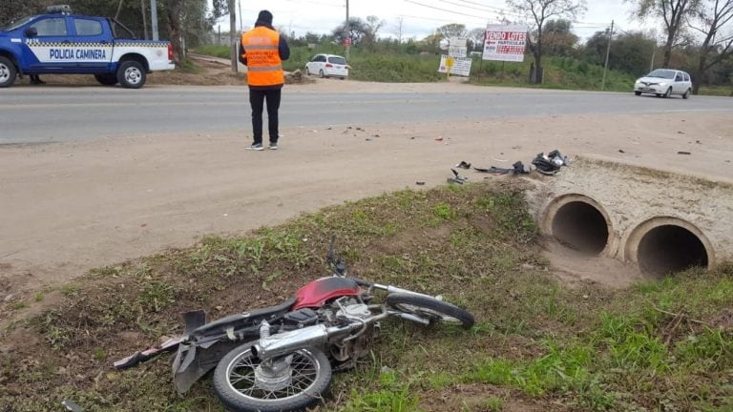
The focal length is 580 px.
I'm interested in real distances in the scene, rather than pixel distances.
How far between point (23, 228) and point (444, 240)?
12.4ft

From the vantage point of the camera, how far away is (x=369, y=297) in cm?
394

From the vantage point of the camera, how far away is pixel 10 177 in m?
6.29

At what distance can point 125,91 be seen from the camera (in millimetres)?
15523

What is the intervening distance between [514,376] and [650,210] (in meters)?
3.60

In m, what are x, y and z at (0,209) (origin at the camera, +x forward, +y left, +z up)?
(5.30, 3.37, -0.03)

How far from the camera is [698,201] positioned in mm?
5789

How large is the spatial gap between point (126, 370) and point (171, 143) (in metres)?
5.49

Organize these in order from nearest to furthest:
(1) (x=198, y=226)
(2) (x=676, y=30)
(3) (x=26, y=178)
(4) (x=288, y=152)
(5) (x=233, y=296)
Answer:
(5) (x=233, y=296)
(1) (x=198, y=226)
(3) (x=26, y=178)
(4) (x=288, y=152)
(2) (x=676, y=30)

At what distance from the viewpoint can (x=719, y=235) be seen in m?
5.51

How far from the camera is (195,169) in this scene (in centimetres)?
708

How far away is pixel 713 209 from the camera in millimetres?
5656

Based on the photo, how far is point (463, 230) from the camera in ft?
19.8

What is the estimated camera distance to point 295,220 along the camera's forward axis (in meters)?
5.35

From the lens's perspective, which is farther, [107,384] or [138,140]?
[138,140]

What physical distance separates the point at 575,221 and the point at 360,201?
10.1 ft

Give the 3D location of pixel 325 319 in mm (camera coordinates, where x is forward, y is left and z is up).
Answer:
(3533, 249, -700)

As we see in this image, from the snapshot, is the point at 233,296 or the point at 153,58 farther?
the point at 153,58

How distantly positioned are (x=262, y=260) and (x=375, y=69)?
31.8 meters

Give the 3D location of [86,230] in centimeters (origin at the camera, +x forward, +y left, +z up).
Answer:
(491, 239, -21)

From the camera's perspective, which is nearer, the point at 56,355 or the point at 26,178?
the point at 56,355

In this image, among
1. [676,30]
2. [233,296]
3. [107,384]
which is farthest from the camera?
[676,30]

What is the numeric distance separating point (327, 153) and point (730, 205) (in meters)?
5.06
